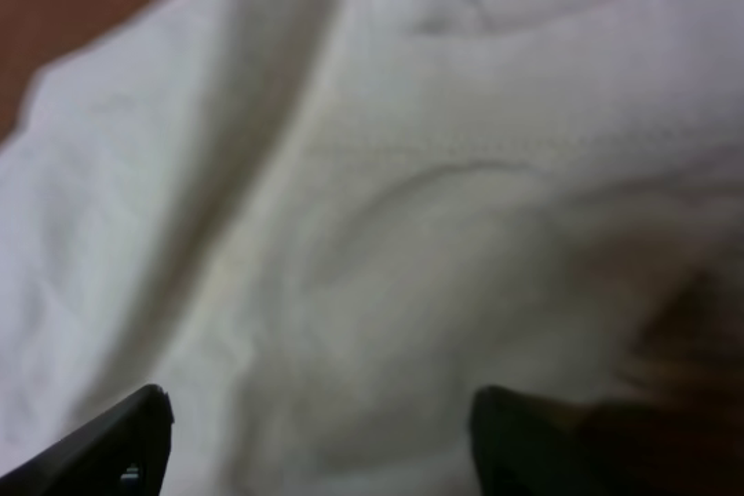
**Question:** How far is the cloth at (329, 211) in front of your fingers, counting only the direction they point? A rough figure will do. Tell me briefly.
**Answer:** 55 millimetres from the fingertips.

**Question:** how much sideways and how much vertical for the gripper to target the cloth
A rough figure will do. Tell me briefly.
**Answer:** Just 2 millimetres right and 25 millimetres up.

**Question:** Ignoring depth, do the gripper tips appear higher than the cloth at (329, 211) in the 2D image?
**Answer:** No.

